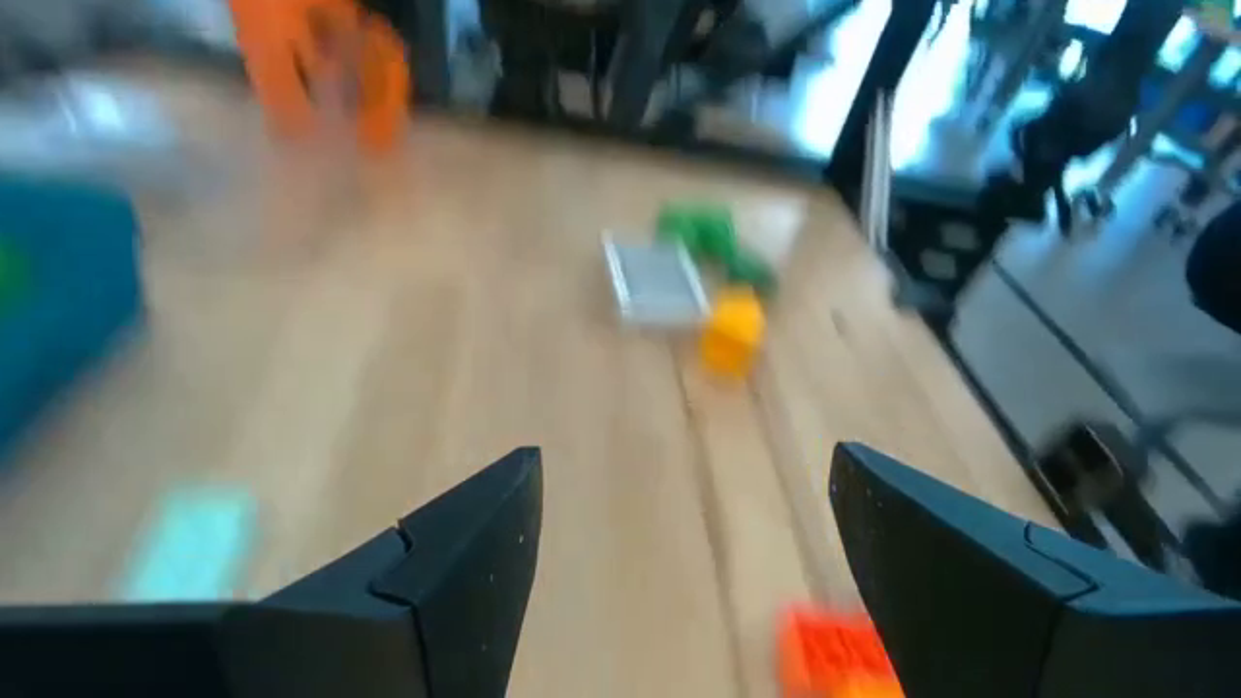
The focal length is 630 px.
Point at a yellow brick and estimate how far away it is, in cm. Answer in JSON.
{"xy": [731, 332], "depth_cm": 40.7}
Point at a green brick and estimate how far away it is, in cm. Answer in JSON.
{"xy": [702, 237], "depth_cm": 51.7}
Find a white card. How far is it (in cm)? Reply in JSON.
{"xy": [656, 282], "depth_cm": 45.0}
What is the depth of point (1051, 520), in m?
0.380
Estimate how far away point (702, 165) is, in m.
0.680
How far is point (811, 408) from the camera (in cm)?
41.0
